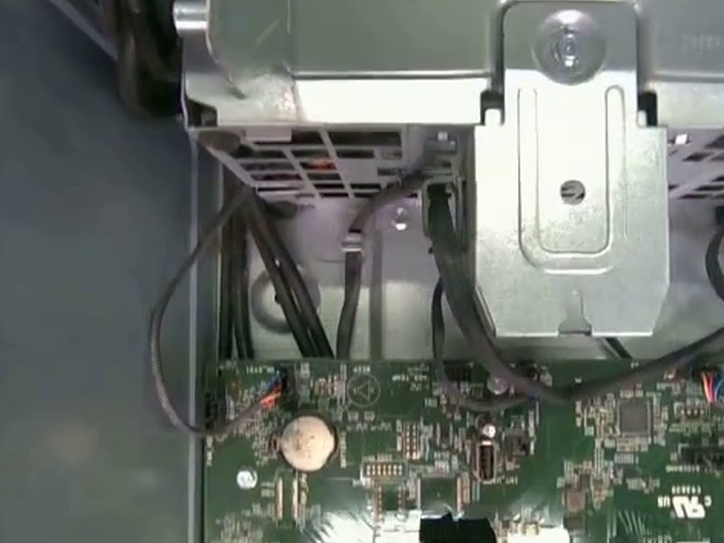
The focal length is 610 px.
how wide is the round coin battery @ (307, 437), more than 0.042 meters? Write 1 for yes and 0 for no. 0
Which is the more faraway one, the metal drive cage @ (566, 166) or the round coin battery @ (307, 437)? That's the round coin battery.
